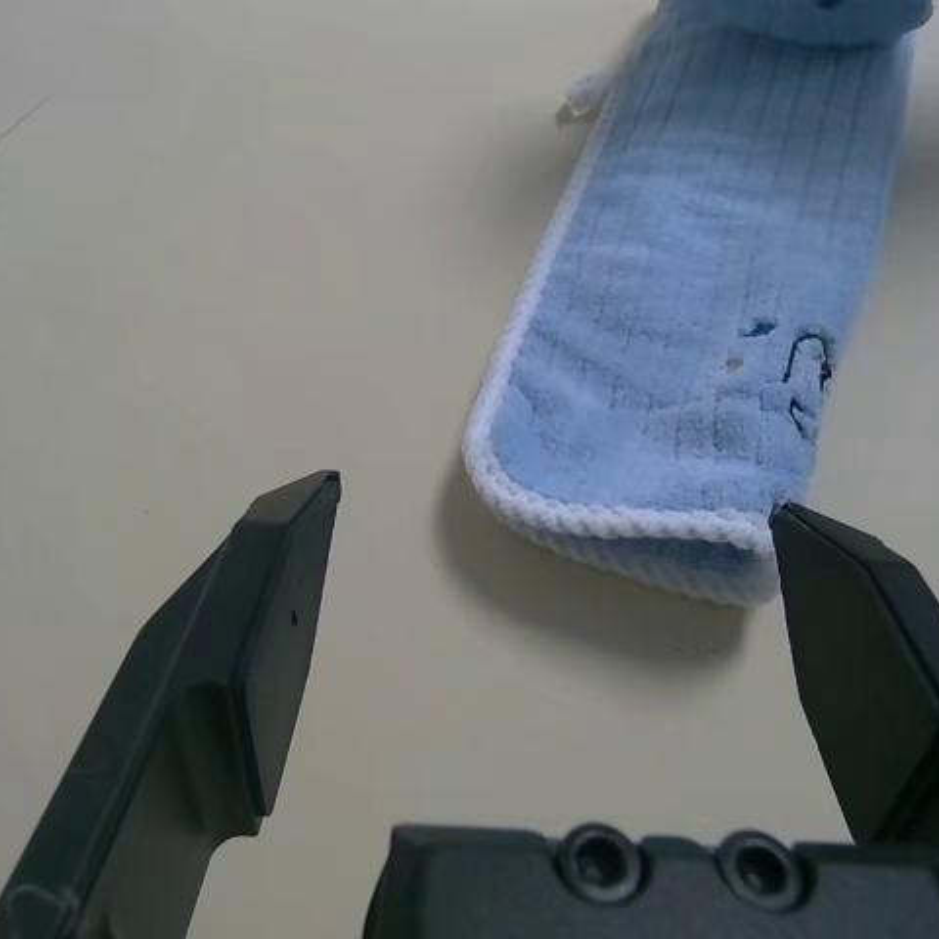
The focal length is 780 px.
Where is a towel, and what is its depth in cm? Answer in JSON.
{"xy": [642, 429], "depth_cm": 23.8}
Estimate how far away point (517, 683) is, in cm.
21.7
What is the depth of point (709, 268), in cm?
26.9
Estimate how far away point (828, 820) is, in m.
0.191
